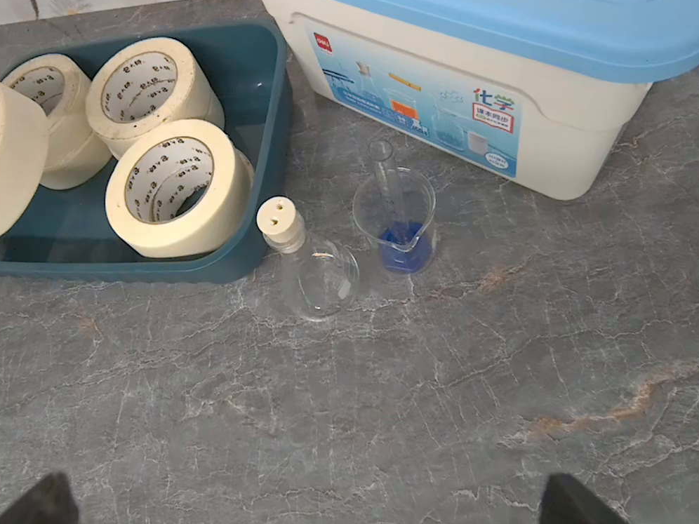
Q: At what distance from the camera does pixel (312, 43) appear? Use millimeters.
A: Maybe 386 millimeters.
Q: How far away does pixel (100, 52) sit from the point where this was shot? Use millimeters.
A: The depth is 478 millimeters.
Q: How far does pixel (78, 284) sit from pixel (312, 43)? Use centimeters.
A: Roughly 31.4 centimeters in a straight line.
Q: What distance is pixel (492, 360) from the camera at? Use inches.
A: I'd say 14.0 inches.
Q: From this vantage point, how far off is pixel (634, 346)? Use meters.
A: Maybe 0.341 meters.
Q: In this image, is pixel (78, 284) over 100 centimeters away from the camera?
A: no
